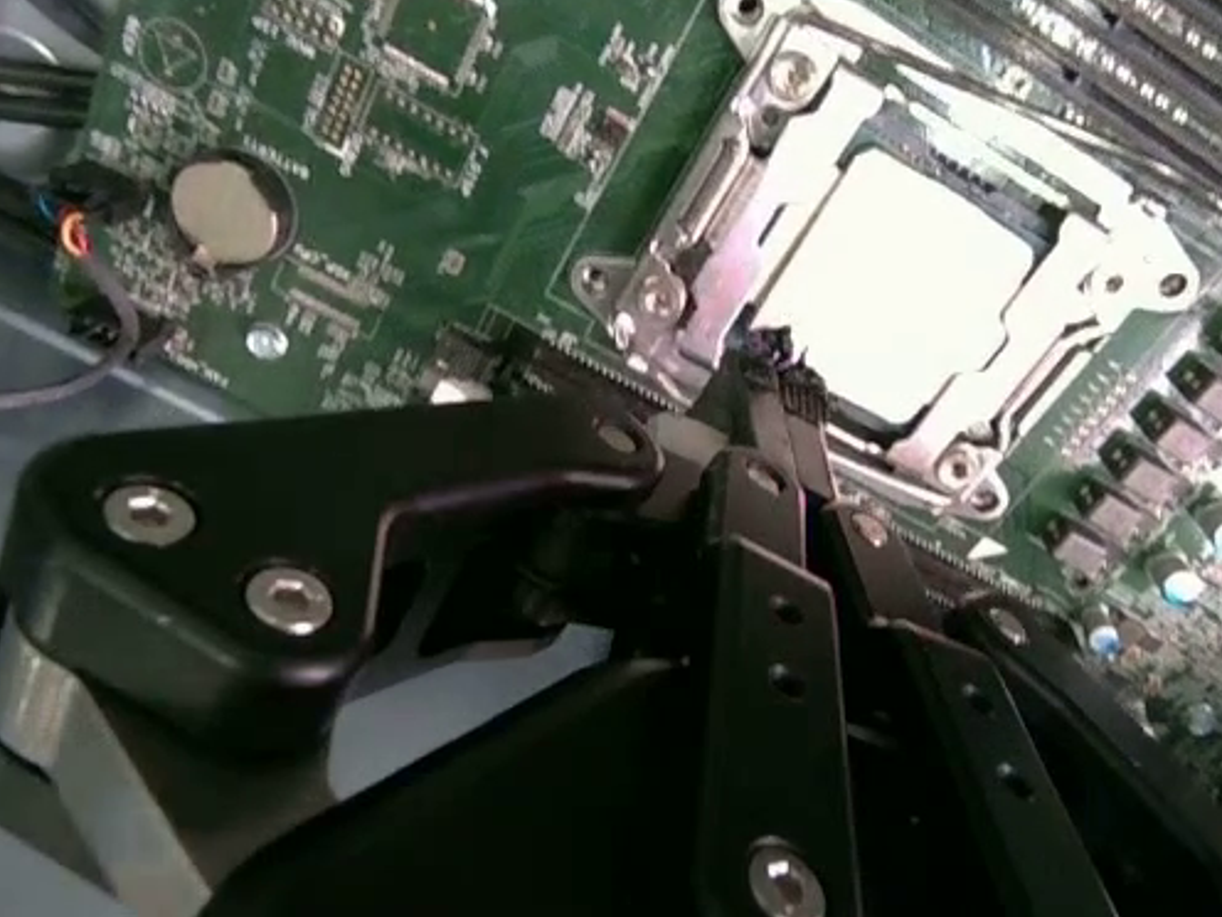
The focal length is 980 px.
### how wide would u say the cpu is
In centimetres, please. Roughly is fine. Leave out the unit.
4

### I'd like the distance from the camera to the cpu. In centimetres, please. Roughly is fine. Leave out the unit.
18

